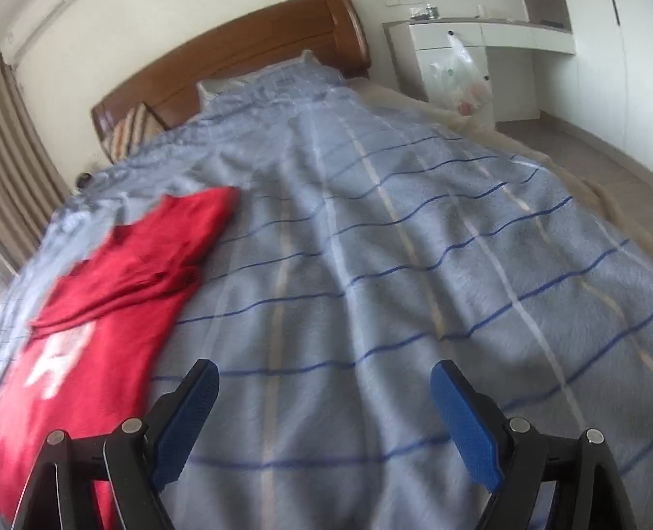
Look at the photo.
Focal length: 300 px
<question>Estimate depth: the spot at pixel <460, 89>. Roughly is fine.</question>
<answer>47in</answer>
<question>Depth reading at the spot at pixel <193, 495>? Roughly is fine.</question>
<answer>4in</answer>
<question>Which sits closer to the camera, the spot at pixel <186, 311> or the spot at pixel <307, 38>, in this frame?</question>
<answer>The spot at pixel <186, 311></answer>
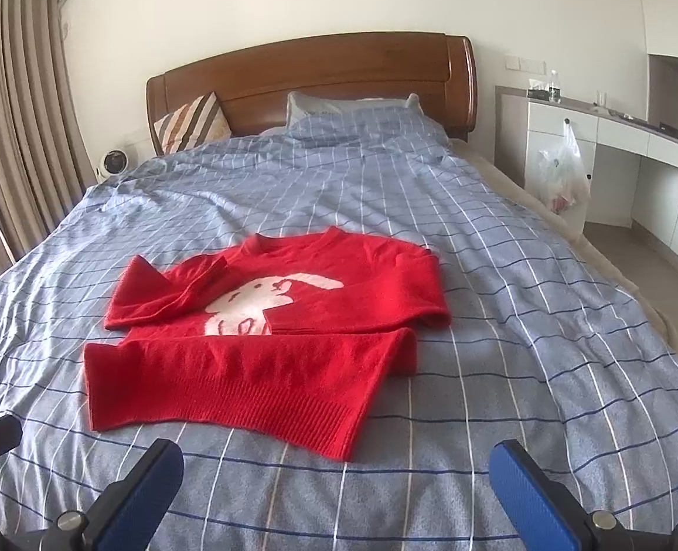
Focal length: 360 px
<question>Estimate depth: the spot at pixel <489, 213>. Roughly is fine.</question>
<answer>24in</answer>
<question>Depth reading at the spot at pixel <326, 349>? Roughly is fine.</question>
<answer>13in</answer>
<question>Which sits closer to the camera, the spot at pixel <366, 197> or the spot at pixel <88, 294>, in this frame?</question>
<answer>The spot at pixel <88, 294></answer>
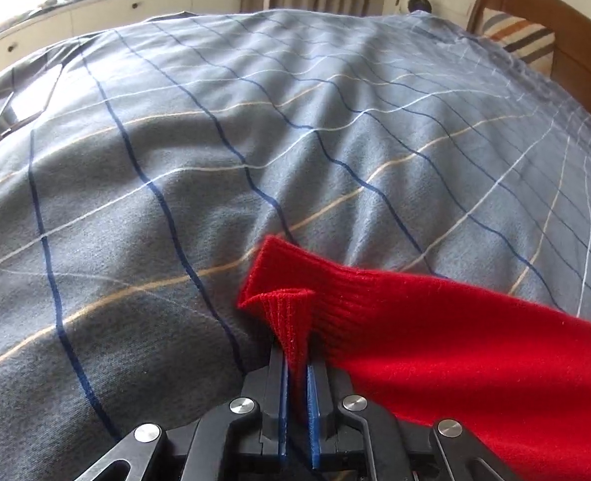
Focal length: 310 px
<question>Estimate depth: the spot at pixel <39, 304>. Roughly is fine.</question>
<answer>3in</answer>
<question>Depth reading at the spot at pixel <298, 219>? Roughly is fine.</question>
<answer>5in</answer>
<question>Which sits closer to the camera, the spot at pixel <51, 346> or the spot at pixel <299, 178>, in this frame?</question>
<answer>The spot at pixel <51, 346></answer>
